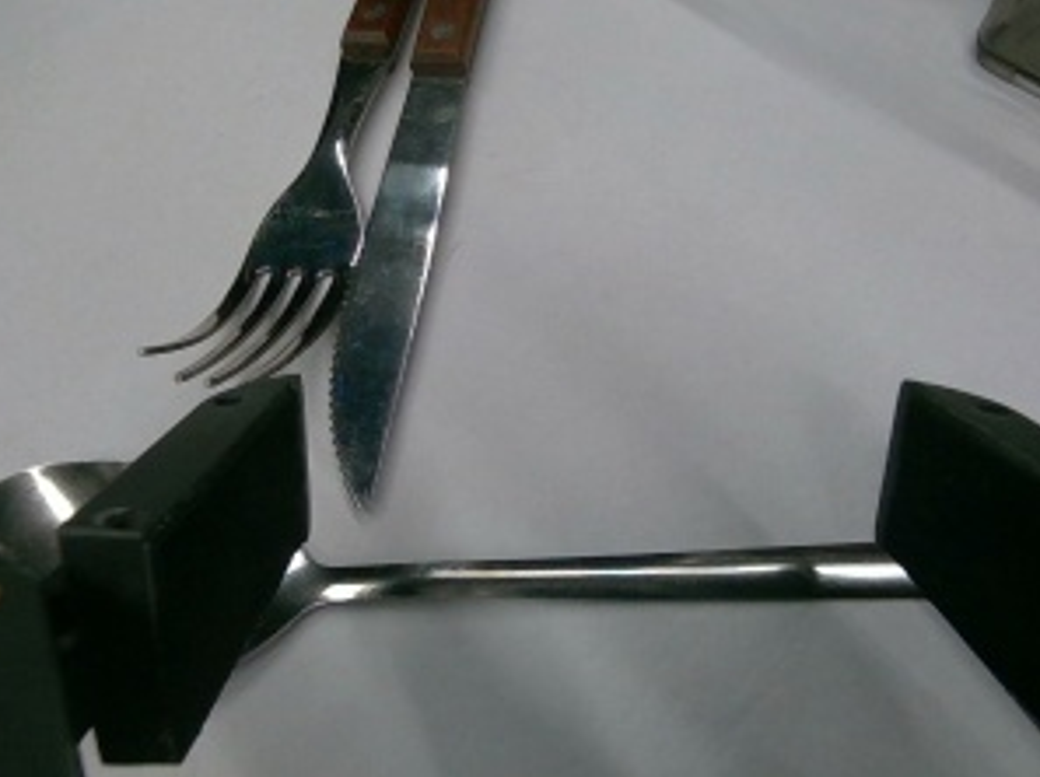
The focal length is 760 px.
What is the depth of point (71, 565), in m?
0.061
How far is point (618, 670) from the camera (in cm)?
10.8
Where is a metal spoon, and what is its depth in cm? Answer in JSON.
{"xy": [5, 523], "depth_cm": 9.6}
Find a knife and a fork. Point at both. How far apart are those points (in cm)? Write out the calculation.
Knife: pixel (390, 271), depth ≈ 14.8 cm
Fork: pixel (274, 316), depth ≈ 14.5 cm
Gap across the image ≈ 2.3 cm
Depth gap = 14.8 - 14.5 = 0.3 cm
Straight-line distance = sqrt(gap across the image^2 + depth gap^2) = sqrt(2.3^2 + 0.3^2) = 2.3 cm
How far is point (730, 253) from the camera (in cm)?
15.0
